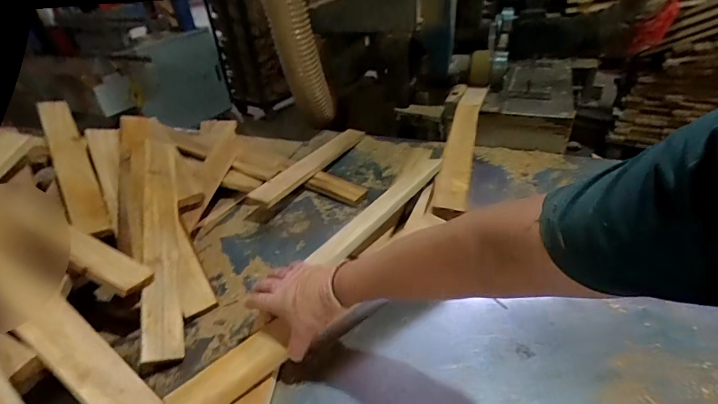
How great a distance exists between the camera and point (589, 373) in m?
0.545

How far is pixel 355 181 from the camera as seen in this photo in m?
1.063

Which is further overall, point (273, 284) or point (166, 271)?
point (166, 271)

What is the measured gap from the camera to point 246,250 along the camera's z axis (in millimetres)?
839

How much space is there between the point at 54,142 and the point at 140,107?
1.652 metres

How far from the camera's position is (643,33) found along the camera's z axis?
138.5 centimetres

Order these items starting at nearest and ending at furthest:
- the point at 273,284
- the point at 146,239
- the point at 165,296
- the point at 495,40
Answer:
the point at 273,284 → the point at 165,296 → the point at 146,239 → the point at 495,40

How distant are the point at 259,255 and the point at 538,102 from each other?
98.2cm

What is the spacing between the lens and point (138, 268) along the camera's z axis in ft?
2.113

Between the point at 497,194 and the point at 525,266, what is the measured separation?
2.315 ft

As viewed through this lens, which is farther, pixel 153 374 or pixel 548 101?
pixel 548 101

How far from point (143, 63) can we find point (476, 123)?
2.071m

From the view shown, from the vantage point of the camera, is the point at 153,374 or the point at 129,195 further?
the point at 129,195

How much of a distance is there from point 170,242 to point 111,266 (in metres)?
0.120

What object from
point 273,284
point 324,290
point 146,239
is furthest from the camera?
point 146,239

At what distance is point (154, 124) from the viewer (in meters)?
1.092

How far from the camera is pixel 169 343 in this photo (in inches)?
24.07

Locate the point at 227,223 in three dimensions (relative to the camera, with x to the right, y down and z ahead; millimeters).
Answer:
(-332, 54, 953)

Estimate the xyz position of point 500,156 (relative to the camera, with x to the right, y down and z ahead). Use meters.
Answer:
(0.428, -0.136, 1.133)

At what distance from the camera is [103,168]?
2.709 feet

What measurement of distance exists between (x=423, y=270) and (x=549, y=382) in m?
0.305

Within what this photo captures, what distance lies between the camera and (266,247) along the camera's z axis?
2.772 ft

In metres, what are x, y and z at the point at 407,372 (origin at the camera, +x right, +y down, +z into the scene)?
(0.073, 0.254, 0.563)
